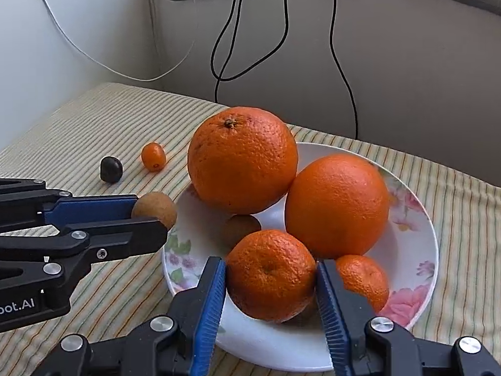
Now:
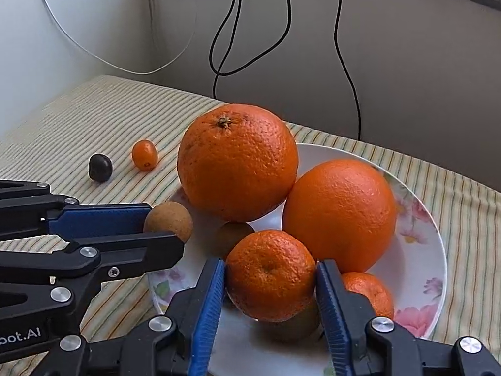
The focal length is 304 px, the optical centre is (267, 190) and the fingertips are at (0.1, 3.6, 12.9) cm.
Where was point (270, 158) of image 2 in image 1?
[272, 154]
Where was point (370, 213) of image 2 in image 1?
[363, 201]
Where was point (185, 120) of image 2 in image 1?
[190, 124]
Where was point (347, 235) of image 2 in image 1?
[343, 222]
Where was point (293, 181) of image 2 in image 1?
[293, 175]
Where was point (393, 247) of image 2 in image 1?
[387, 234]
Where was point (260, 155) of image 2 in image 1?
[264, 152]
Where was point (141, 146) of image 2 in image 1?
[150, 149]
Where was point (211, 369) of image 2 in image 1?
[224, 344]
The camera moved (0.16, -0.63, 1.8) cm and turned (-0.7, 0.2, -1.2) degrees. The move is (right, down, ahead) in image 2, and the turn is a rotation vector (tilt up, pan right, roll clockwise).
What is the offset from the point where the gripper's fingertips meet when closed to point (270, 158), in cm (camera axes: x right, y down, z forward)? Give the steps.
In image 1: (272, 154)
Lens distortion: small
With the camera's turn undone = (272, 154) rotated by (0.7, -0.2, 1.2) degrees = (272, 150)
Disparity in y = 150 − 158 = -8 px, too small to triangulate
Depth ≈ 16.1 cm
Right of the camera = (x − centre x) × depth ÷ focal length = (270 − 267) × 16.1 ÷ 304 = 0.2 cm
Down from the camera = (y − centre y) × depth ÷ focal length = (158 − 190) × 16.1 ÷ 304 = -1.7 cm
Offset = (right, down, depth) − fingertips = (0.2, -1.7, 16.1) − (0.1, 3.6, 12.9) = (0.1, -5.3, 3.2) cm
Would closing now pinch that exact spot? no
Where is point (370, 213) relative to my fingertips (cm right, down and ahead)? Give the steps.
In image 1: (363, 201)
Lens distortion: small
With the camera's turn undone = (363, 201) rotated by (0.7, -0.2, 1.2) degrees = (362, 199)
Disparity in y = 199 − 213 = -14 px
Pixels from centre = 199 − 190 = 9 px
Depth = (focal length × move down − pixels from centre × move ahead) ÷ disparity = (304 × (-0.63) − 9 × 1.8) ÷ (-14) = (-191.52 − 16.2) ÷ (-14) = -207.72 ÷ (-14) = 14.8 cm
Right of the camera ≈ 5.3 cm
Down from the camera ≈ 1.2 cm
Offset = (right, down, depth) − fingertips = (5.3, 1.2, 14.8) − (0.1, 3.6, 12.9) = (5.2, -2.4, 1.9) cm
Would closing now pinch that exact spot? no
